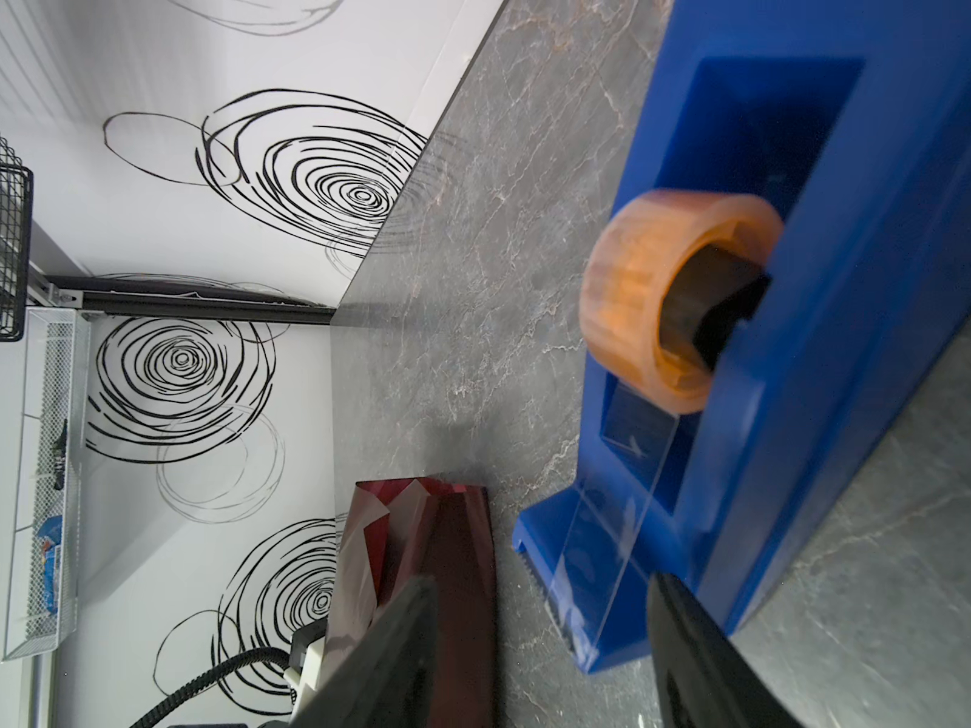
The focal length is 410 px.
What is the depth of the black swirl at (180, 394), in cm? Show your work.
Real size: about 24.4 cm
Edge pixels: (178, 461), (184, 320)
Size in pixels = sqrt((184 - 178)^2 + (461 - 320)^2) = 141 px
Distance = focal length * real size / size in pixels = 410 * 24.4 / 141 = 71.0 cm
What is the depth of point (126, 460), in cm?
69.2
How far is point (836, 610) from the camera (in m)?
0.117
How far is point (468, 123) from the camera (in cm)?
31.7
